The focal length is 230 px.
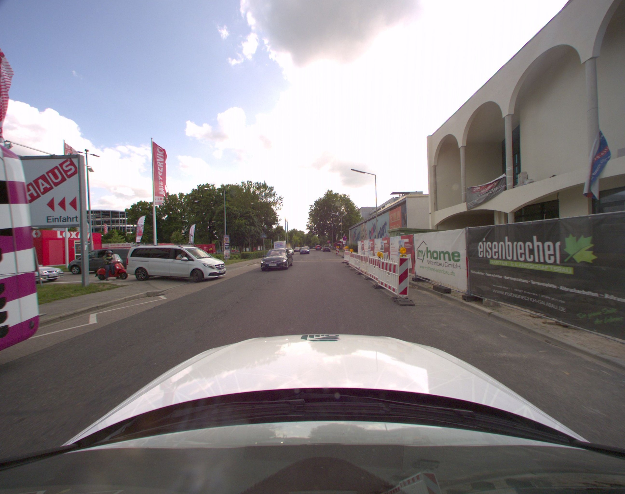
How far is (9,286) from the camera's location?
3.26 meters

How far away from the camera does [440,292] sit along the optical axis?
7.67 m

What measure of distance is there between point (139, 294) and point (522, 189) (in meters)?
19.1

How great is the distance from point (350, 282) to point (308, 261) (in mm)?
13863

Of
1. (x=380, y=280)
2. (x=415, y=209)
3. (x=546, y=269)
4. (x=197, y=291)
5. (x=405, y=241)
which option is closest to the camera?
(x=546, y=269)

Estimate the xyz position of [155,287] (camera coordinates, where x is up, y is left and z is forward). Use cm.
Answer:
(-190, 737, 1069)

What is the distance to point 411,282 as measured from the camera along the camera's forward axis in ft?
32.3

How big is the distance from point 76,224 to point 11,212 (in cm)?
2659

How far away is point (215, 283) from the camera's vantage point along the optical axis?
11.4 meters

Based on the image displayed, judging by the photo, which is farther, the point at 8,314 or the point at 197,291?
the point at 197,291

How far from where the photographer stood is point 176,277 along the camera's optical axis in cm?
1241

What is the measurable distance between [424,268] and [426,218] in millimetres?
21237

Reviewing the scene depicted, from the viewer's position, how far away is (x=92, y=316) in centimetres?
619

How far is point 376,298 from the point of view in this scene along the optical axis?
22.9 ft

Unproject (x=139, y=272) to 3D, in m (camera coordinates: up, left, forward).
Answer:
(-1.43, 9.52, 12.57)

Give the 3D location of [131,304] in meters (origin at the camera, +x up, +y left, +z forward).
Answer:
(-1.89, 5.99, 7.56)

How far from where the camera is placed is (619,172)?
28.7 feet

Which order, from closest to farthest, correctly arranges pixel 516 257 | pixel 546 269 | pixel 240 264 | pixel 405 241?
pixel 546 269 < pixel 516 257 < pixel 405 241 < pixel 240 264

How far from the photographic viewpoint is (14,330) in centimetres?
323

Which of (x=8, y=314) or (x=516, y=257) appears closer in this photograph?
(x=8, y=314)

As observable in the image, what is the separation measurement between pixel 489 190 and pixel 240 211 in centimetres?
4723

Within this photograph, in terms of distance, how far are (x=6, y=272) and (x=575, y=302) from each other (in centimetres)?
841

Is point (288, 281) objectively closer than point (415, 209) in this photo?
Yes
